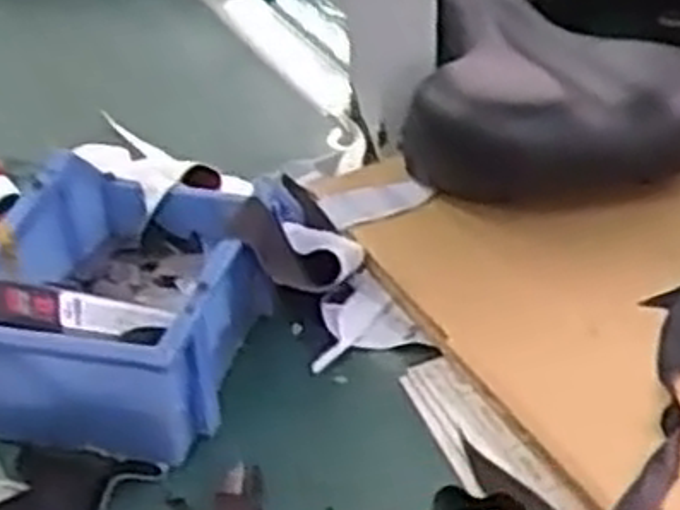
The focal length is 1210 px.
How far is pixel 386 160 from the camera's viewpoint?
731mm

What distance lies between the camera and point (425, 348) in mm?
625

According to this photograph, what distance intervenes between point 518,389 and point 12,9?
0.595 m

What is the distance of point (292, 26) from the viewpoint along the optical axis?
105.7cm

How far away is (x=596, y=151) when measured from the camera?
0.668 metres

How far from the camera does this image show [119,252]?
67.0 centimetres

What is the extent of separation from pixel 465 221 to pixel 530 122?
7.7cm

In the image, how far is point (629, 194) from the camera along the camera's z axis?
696mm

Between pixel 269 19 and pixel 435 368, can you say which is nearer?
pixel 435 368

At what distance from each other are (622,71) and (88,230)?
31.7 centimetres

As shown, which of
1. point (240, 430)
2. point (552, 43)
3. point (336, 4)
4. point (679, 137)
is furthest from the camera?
point (336, 4)

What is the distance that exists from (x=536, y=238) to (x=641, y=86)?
106mm

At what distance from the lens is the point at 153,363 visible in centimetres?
52.3

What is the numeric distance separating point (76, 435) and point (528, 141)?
0.282 metres

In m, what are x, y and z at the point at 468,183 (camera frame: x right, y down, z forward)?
(0.074, -0.041, 0.697)

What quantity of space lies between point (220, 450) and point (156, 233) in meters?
0.147

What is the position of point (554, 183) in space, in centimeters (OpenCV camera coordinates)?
(12.2, -4.1, 68.8)

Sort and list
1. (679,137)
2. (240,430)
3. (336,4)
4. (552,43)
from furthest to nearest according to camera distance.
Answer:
1. (336,4)
2. (552,43)
3. (679,137)
4. (240,430)

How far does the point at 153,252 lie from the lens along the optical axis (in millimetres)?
670

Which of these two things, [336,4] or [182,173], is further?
[336,4]

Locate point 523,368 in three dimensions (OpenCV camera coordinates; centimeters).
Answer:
(9.2, 5.8, 60.9)

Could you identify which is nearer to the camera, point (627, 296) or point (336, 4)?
point (627, 296)

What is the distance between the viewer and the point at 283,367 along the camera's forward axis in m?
0.627
